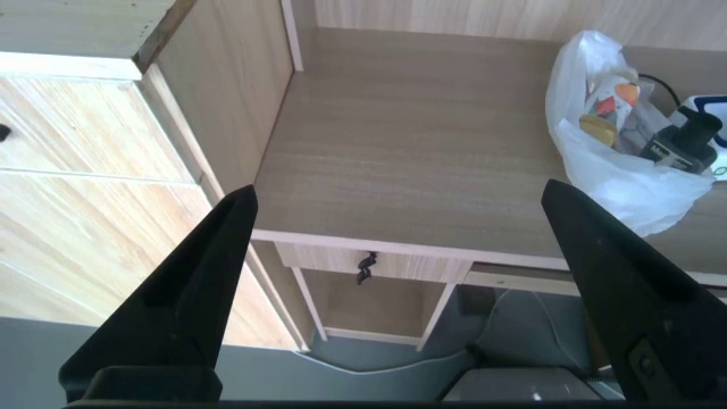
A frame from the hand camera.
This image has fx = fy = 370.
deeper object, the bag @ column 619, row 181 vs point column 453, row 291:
Point column 453, row 291
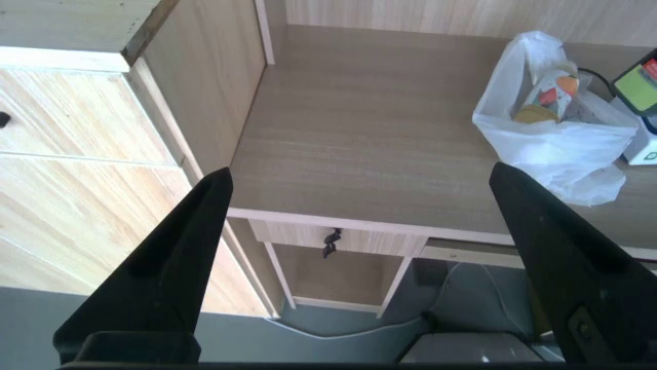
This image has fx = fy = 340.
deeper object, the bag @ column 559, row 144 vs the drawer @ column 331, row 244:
The drawer
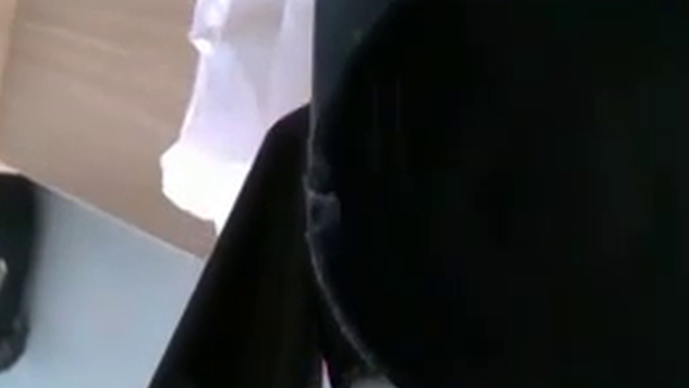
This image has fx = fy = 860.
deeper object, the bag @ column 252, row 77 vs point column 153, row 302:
Point column 153, row 302
